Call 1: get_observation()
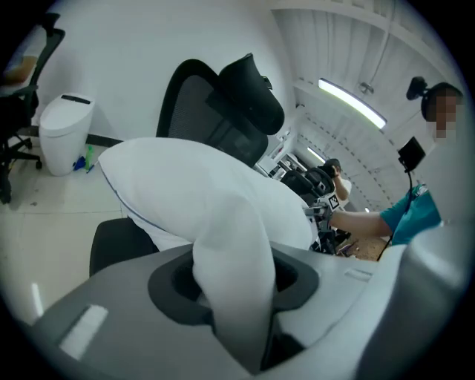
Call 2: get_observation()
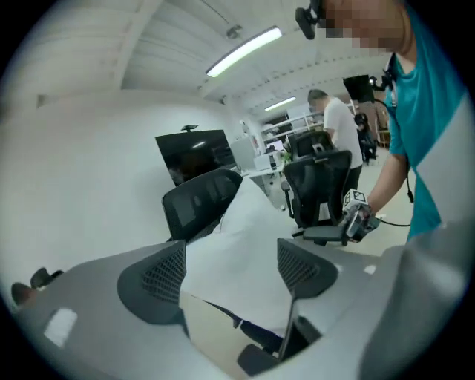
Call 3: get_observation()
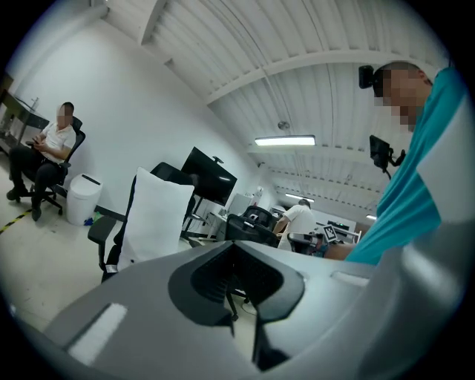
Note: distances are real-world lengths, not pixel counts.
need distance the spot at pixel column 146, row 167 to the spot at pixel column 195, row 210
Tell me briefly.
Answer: Somewhere around 118.4 cm.
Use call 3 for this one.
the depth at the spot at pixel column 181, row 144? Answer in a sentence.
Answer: The spot at pixel column 181, row 144 sits about 191.0 cm away.
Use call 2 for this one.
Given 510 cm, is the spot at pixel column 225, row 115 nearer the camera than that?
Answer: yep
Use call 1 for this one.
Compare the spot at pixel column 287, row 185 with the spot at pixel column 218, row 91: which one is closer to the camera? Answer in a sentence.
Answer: The spot at pixel column 218, row 91 is nearer the lens.
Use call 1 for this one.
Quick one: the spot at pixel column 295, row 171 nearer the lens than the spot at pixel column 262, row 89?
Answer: nope
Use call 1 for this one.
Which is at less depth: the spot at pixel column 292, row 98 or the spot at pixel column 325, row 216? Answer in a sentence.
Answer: The spot at pixel column 325, row 216 is closest.
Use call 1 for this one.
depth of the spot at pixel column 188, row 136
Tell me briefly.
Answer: Depth: 34.1 cm.
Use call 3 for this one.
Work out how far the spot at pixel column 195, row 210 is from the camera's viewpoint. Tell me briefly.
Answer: Approximately 214.9 cm.
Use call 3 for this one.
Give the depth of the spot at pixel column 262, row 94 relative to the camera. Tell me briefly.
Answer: 155.1 cm, roughly.
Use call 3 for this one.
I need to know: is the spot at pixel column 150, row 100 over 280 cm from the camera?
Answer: nope
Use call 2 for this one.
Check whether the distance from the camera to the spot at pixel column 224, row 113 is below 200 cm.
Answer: nope
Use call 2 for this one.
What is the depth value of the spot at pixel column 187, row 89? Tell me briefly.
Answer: 177.2 cm.
